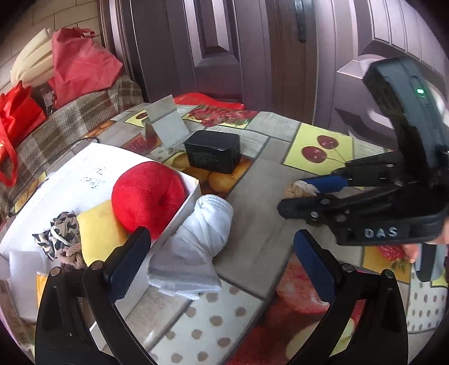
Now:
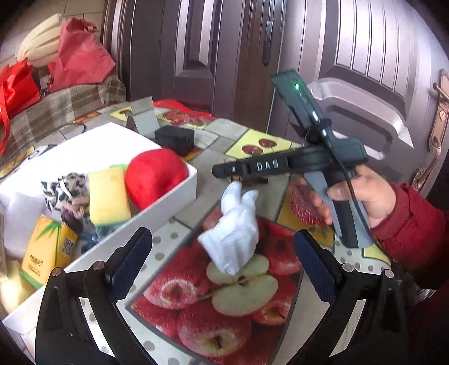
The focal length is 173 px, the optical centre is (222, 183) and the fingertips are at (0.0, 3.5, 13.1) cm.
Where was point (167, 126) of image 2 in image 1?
[199, 131]
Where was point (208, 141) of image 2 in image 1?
[256, 146]
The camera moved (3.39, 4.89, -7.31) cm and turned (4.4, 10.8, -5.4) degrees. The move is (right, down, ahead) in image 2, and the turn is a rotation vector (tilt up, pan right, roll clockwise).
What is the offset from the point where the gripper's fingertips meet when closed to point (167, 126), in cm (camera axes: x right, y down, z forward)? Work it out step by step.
In image 1: (199, 131)
Lens distortion: too large to triangulate
Estimated depth: about 29.7 cm
Right of the camera: about -10.2 cm
Down from the camera: about -10.7 cm
From the fingertips = (right, down, depth) - fingertips = (-10.2, -10.7, 29.7) - (0.0, 3.5, 13.1) = (-10.2, -14.2, 16.6) cm
If I closed now, would that point be between the fingertips? no
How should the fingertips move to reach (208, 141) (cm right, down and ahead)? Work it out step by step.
In image 1: (256, 146)
Lens distortion: small
Corrected for the turn = (256, 146) rotated by (-4.4, -10.8, 5.4) degrees = (225, 162)
Disparity in y = 162 - 141 = 21 px
Pixels from centre = 162 - 183 = -21 px
Depth = (focal length * move down - pixels from centre * move ahead) / disparity = (173 * 4.89 - (-21) * (-7.31)) / 21 = (845.97 - 153.51) / 21 = 692.46 / 21 = 33.0 cm
Right of the camera: about -2.6 cm
Down from the camera: about -8.3 cm
From the fingertips = (right, down, depth) - fingertips = (-2.6, -8.3, 33.0) - (0.0, 3.5, 13.1) = (-2.6, -11.8, 19.9) cm
If I closed now, would that point be between the fingertips? no
